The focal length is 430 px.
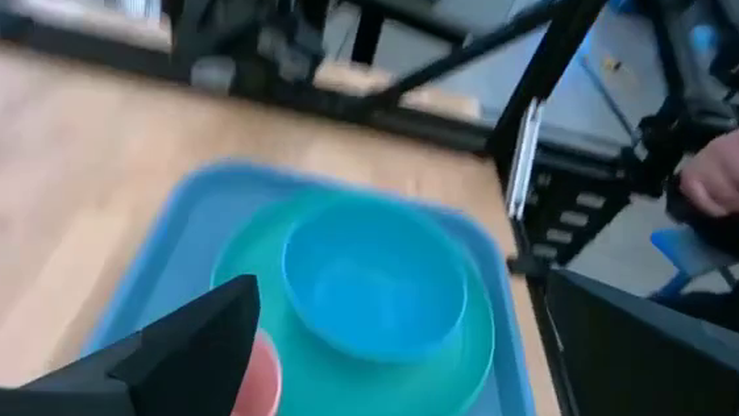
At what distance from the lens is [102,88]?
0.529m

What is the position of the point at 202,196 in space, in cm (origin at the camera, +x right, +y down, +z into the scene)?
(-17.2, -1.1, 43.3)

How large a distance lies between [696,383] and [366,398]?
0.282 m

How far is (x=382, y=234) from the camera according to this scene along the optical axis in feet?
1.226

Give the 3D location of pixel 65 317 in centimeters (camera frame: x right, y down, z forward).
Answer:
(-24.0, 8.7, 32.7)

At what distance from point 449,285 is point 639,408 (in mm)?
271

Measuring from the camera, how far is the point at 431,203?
1.726 ft

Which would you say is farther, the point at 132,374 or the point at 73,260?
the point at 73,260

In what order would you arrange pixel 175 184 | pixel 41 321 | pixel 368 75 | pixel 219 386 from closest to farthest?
1. pixel 219 386
2. pixel 41 321
3. pixel 175 184
4. pixel 368 75

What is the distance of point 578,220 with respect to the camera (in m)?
0.770

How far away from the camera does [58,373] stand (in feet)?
0.196

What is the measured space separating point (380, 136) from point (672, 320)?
539mm

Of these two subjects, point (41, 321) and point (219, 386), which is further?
point (41, 321)

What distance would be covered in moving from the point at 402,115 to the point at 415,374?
1.275 feet

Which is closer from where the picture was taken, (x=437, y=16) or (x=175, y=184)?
(x=175, y=184)

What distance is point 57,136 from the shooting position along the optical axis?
455 millimetres

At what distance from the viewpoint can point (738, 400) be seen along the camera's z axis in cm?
5.9

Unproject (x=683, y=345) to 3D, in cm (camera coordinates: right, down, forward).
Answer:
(5.0, 2.2, 6.8)

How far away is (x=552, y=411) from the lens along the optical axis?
1.228 feet

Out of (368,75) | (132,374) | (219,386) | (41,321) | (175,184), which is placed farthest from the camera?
(368,75)

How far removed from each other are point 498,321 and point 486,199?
0.649 feet

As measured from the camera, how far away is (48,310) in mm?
328

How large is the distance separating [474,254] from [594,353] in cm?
39.4
